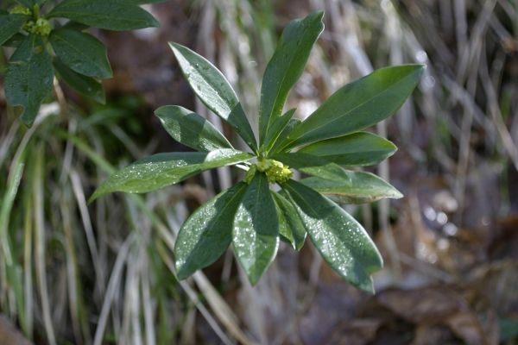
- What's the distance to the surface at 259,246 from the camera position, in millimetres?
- Roughly 288 millimetres.
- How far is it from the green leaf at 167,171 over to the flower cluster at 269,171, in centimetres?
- Somewhere around 4.7 centimetres.
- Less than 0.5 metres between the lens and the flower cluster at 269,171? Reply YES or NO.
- YES.
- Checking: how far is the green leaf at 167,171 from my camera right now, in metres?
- Looks like 0.304 metres.
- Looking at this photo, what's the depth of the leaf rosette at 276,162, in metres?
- Roughly 0.324 metres.
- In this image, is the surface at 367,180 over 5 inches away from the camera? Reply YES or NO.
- YES.
